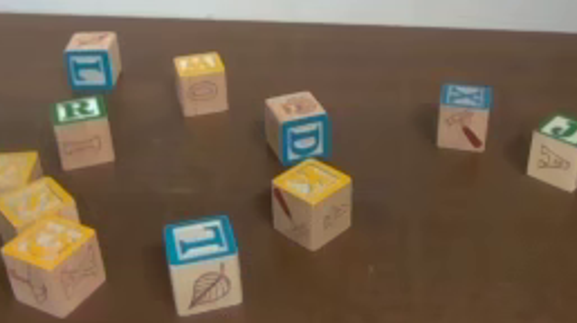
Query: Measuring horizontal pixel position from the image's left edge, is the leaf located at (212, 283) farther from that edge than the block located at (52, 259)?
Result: Yes
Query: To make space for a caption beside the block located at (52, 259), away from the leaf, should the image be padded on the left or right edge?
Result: Left
